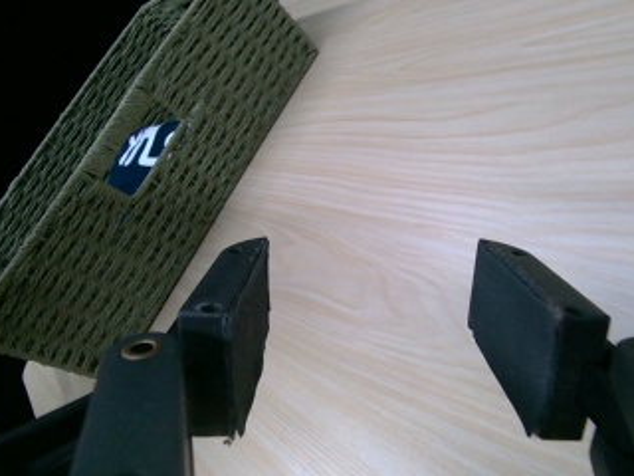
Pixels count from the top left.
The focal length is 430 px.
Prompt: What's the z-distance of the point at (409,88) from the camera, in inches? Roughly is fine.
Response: It's 13 in away.

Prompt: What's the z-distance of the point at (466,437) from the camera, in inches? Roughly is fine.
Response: It's 7 in away.

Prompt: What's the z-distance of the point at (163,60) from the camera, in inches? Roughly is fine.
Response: It's 14 in away.

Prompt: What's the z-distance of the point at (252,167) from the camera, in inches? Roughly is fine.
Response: It's 16 in away.

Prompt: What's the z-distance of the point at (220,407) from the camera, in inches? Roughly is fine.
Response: It's 3 in away.

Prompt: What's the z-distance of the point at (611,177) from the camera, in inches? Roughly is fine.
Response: It's 7 in away.

